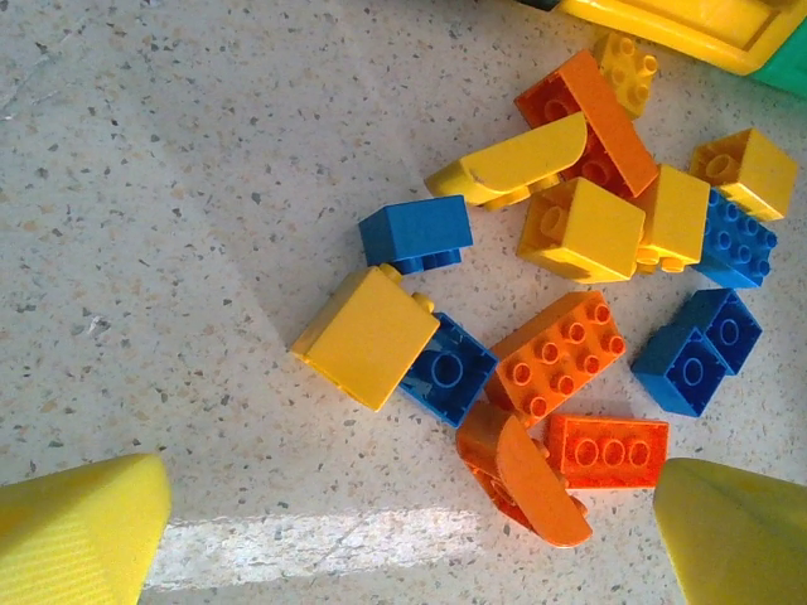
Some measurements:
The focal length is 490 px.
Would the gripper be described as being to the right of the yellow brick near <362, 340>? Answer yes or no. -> Yes.
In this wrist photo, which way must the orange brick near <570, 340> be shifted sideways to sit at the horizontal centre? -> Left.
